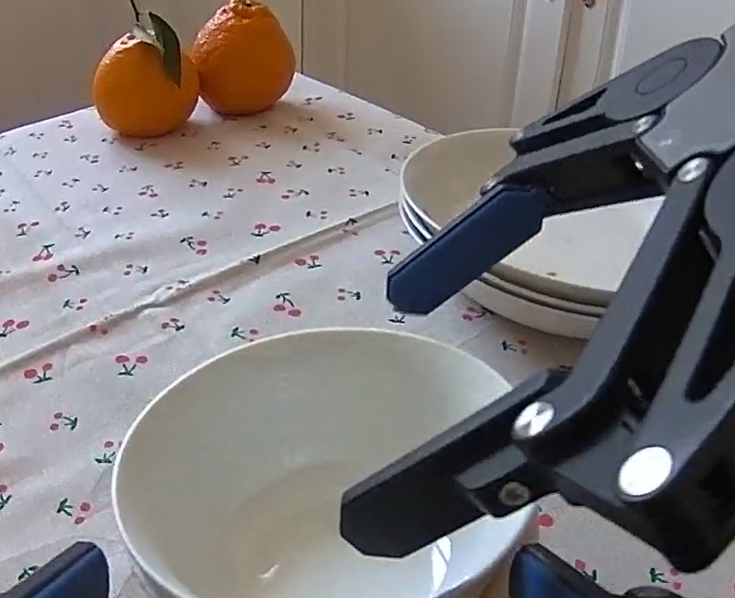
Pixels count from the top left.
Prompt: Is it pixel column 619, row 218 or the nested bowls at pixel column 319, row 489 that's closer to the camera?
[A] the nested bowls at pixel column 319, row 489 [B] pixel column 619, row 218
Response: A

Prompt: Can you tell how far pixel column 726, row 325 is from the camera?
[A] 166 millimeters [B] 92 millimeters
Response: B

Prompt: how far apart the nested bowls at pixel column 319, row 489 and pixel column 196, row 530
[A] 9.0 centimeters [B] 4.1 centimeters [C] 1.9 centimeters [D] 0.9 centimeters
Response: B

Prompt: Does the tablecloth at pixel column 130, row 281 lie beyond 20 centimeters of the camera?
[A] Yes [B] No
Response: A

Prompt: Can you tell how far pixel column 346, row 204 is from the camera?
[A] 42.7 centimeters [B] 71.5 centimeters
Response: A

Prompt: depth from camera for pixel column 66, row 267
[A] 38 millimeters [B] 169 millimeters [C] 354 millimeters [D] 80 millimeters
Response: C

